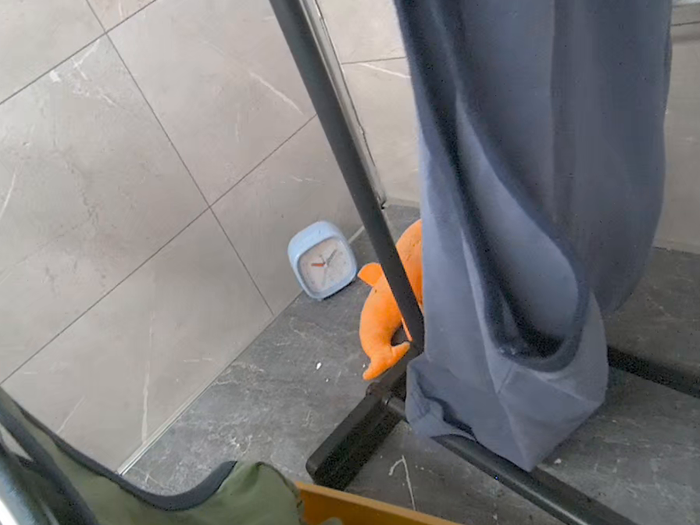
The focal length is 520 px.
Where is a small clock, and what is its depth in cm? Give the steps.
Location: (320, 256)
Endpoints: (306, 228), (337, 290)
Size in pixels = sqrt((337 - 306)^2 + (290 - 228)^2) = 69 px
Real size: about 10.0 cm
Distance from the camera = focal length * real size / size in pixels = 520 * 10.0 / 69 = 75.4 cm
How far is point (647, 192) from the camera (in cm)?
38.7
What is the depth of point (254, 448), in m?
0.68
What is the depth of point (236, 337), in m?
0.90
